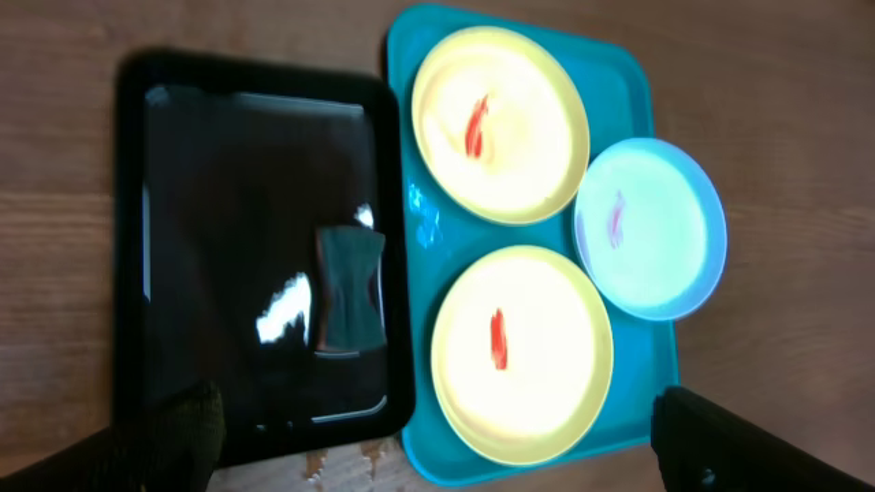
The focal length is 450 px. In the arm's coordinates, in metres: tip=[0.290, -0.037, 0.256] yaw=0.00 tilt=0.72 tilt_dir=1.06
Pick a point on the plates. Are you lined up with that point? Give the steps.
Plates: pixel (499, 123)
Going straight down, the gripper lands at: (301, 340)
Gap right in the image ≈ 0.171 m
Gap up in the image ≈ 0.202 m
Image right, in the arm's axes = (cos(yaw), sin(yaw)) = (cos(0.00), sin(0.00)) = (1.000, 0.000)
Image up, in the arm's axes = (-sin(yaw), cos(yaw)) = (0.000, 1.000)
Move = gap right * image right + gap up * image up = 0.171 * (1.000, 0.000) + 0.202 * (0.000, 1.000) = (0.171, 0.202) m
Goal = tip + move = (0.290, -0.037) + (0.171, 0.202) = (0.461, 0.165) m
Distance to move = sqrt(0.171^2 + 0.202^2) = 0.265 m
Lined up (within 0.02 m)? 0.265 >= 0.02, so no
